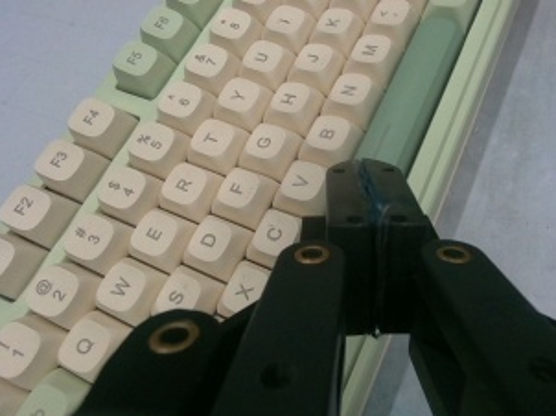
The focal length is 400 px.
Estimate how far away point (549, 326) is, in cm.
6.0
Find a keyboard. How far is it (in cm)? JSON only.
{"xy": [256, 91], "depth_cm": 14.3}
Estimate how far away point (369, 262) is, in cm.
8.7
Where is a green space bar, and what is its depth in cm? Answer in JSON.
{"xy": [411, 102], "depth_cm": 13.2}
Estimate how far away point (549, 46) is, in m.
0.165
